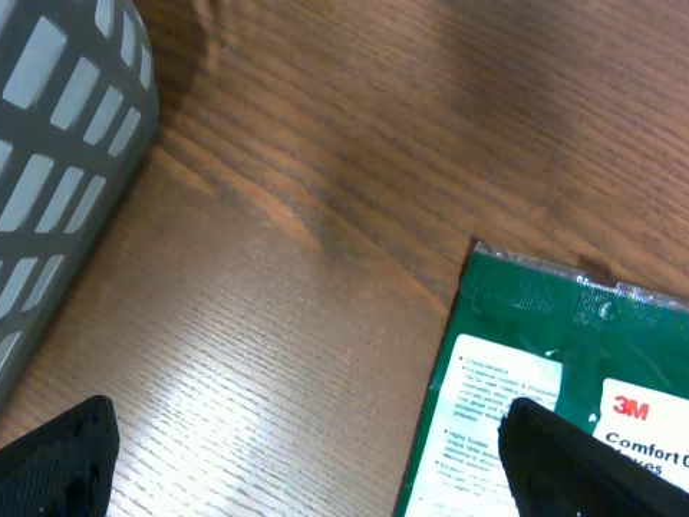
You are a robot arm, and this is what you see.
viewer distance to the spot at (662, 102) (centimetres) = 24
the spot at (408, 263) camera depth (centimetres) = 24
distance camera to the spot at (448, 28) (centimetres) = 24
distance camera to the spot at (586, 49) (centimetres) = 24
the spot at (231, 50) observed depth (centimetres) = 24
